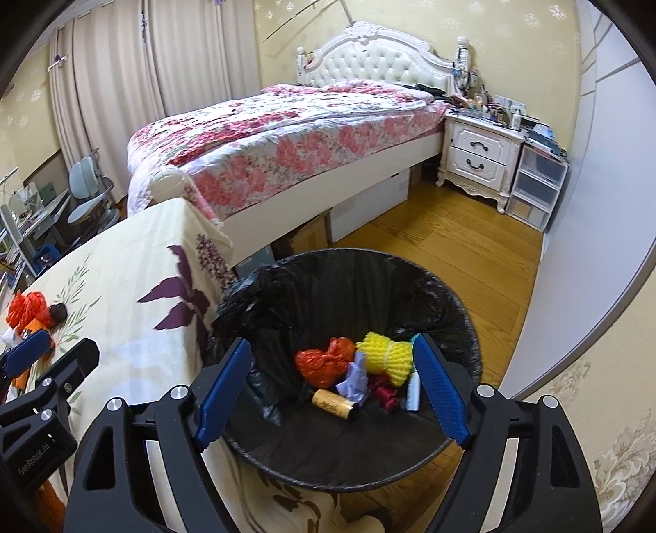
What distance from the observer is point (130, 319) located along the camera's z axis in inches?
6.66

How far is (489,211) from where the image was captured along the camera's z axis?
139.7 cm

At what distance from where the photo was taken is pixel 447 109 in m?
1.245

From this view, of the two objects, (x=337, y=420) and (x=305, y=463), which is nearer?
(x=305, y=463)

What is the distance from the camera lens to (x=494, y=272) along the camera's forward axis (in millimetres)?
1019

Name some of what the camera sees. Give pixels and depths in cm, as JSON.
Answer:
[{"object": "black liner", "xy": [451, 303], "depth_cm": 24.8}, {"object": "lilac scrap", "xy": [354, 377], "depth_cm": 26.7}, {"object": "brown tube", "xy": [333, 404], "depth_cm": 25.3}, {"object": "red bag", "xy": [324, 363], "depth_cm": 27.9}]

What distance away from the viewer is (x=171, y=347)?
6.14 inches

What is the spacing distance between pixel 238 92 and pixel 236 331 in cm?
322.8

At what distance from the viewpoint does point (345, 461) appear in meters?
0.170

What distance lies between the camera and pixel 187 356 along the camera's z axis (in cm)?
15.9

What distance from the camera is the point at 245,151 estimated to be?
24.05 inches

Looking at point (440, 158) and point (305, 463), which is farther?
point (440, 158)

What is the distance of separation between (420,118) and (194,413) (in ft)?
4.794

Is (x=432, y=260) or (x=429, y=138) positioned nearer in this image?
(x=432, y=260)

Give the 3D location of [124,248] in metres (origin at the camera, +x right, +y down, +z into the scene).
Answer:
(-0.272, -0.036, 0.247)

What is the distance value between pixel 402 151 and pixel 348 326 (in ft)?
3.760

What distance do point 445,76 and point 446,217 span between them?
119.0cm

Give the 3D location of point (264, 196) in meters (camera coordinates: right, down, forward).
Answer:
(-0.208, -0.248, 0.736)
